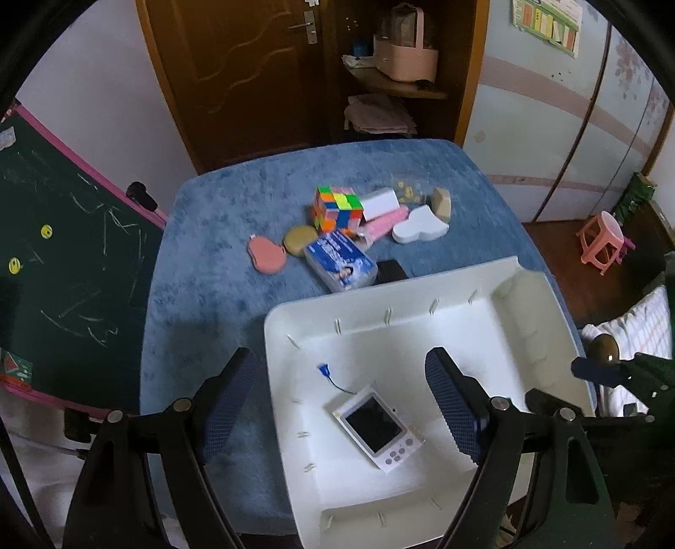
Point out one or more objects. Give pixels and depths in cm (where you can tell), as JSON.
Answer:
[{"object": "green chalkboard", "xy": [63, 253]}, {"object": "blue-covered counter", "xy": [202, 262], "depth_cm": 35.8}, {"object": "small pink plastic stool", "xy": [601, 240]}, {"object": "colour cube", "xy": [337, 208], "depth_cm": 31.8}, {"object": "pale wardrobe panels", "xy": [548, 110]}, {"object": "brown wooden door", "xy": [249, 71], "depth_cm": 86.7}]

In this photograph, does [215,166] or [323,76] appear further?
[215,166]

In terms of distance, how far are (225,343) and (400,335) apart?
0.212 metres

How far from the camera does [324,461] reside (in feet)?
0.726

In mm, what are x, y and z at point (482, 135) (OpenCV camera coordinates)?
(519, -529, 719)

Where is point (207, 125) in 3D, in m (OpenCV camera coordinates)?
(-0.692, -0.829, 1.060)

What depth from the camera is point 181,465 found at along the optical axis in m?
0.047

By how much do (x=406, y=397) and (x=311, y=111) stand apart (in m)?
1.347

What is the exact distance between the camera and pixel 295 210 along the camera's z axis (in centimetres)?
39.9

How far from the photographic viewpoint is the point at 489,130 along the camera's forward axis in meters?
0.699

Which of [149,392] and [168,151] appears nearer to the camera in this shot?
[149,392]

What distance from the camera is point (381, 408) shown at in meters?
0.228

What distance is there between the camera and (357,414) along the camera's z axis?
0.742ft

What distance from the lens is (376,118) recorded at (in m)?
0.920

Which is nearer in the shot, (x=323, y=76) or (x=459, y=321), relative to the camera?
(x=459, y=321)

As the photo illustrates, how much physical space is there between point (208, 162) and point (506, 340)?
158.3cm

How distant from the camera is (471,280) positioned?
0.255 meters

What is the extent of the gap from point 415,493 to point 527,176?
4.202 ft
